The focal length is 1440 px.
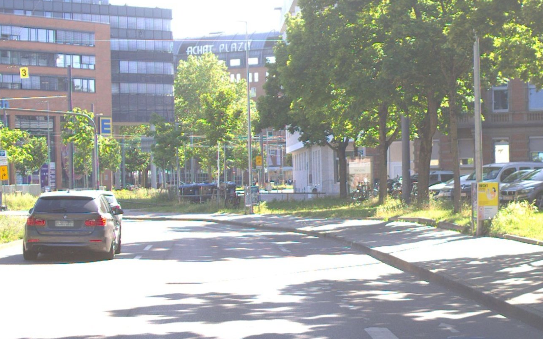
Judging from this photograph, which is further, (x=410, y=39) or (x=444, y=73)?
(x=444, y=73)

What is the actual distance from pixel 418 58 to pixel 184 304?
2275 centimetres

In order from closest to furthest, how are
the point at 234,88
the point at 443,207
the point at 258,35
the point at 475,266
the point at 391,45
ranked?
the point at 475,266
the point at 391,45
the point at 443,207
the point at 258,35
the point at 234,88

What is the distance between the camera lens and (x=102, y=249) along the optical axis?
28.2m

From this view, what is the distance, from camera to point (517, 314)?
55.1ft

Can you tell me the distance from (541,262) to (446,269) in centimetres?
163

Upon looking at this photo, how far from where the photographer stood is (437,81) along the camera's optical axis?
142ft

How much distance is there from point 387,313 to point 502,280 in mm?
3763

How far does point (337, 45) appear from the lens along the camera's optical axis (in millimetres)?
46604

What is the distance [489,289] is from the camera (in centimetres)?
1921

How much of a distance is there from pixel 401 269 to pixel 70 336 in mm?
12816

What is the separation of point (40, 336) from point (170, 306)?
12.9 feet

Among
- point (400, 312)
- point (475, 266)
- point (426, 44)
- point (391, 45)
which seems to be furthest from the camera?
point (391, 45)

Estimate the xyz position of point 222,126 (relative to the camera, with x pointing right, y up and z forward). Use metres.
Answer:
(-2.45, 2.14, 72.58)

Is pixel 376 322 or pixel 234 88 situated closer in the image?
pixel 376 322

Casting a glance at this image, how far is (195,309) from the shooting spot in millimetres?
17950

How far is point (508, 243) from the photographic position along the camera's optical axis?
30097 mm

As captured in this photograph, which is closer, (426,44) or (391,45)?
(426,44)

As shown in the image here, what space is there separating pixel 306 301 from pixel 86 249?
9440 mm

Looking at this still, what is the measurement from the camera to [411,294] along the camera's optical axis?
20.6 m

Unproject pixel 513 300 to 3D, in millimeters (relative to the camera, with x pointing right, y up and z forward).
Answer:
(2986, -1602, 17702)

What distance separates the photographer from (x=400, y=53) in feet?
132

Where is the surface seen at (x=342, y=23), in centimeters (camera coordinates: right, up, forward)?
(225, 455, 4527)
